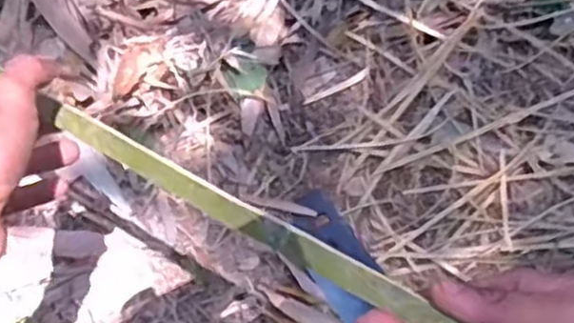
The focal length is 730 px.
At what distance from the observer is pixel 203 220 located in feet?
2.74

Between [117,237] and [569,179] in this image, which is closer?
[117,237]

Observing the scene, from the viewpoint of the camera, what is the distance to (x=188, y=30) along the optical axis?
95.8cm

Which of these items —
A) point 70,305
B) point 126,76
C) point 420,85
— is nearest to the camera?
point 70,305

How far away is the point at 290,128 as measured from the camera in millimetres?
913

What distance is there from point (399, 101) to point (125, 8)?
1.207 ft

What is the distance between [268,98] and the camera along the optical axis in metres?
0.92

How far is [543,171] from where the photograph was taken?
90.8cm

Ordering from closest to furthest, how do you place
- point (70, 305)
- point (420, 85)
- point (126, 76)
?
1. point (70, 305)
2. point (126, 76)
3. point (420, 85)

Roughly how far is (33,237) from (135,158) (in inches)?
17.64

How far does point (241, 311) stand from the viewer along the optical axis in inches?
30.29

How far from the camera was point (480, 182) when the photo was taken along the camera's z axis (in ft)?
2.87

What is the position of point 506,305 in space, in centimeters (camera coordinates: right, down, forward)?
(10.1, 6.6, 33.6)

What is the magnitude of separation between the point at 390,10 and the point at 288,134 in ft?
0.78

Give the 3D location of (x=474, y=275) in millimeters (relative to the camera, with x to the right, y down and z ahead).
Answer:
(212, 130, 829)

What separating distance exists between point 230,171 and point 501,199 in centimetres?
32.2

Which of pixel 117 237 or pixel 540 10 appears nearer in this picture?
pixel 117 237

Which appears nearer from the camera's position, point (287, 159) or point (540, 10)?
point (287, 159)

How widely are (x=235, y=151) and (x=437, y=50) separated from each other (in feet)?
1.00

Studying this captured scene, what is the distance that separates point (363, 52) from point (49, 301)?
504 millimetres

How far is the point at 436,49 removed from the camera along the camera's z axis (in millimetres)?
982

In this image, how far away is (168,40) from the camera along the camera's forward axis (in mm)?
923

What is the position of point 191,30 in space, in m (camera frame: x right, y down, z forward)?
(-0.125, -0.169, 0.961)
